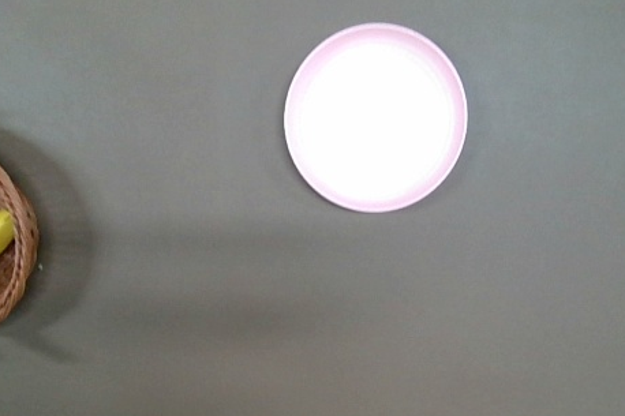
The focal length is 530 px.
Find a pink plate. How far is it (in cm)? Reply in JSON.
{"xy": [377, 119], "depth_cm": 58.0}
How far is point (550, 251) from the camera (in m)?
0.608
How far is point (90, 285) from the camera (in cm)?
64.6
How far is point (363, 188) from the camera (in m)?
0.594
